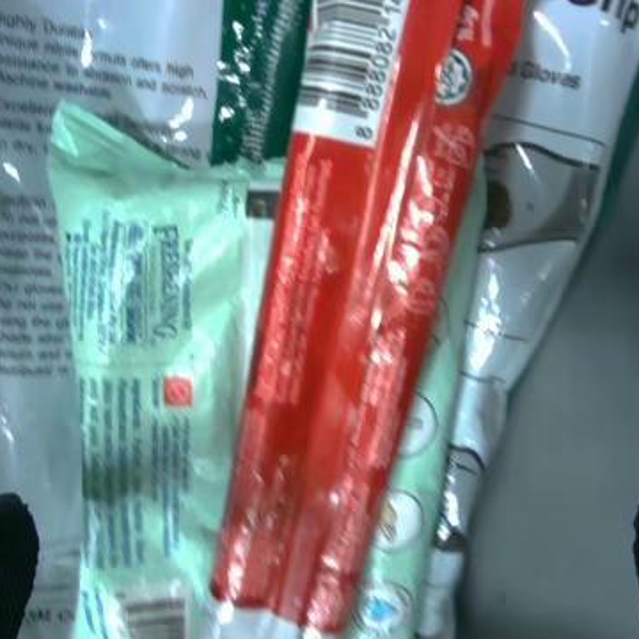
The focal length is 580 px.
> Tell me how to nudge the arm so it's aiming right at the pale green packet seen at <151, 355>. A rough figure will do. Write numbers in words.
Left by thirty-one millimetres, then up by twenty-two millimetres.
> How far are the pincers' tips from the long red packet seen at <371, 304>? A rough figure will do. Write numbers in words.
Thirty-seven millimetres.
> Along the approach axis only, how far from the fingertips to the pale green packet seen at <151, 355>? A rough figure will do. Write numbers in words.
Seventeen millimetres.
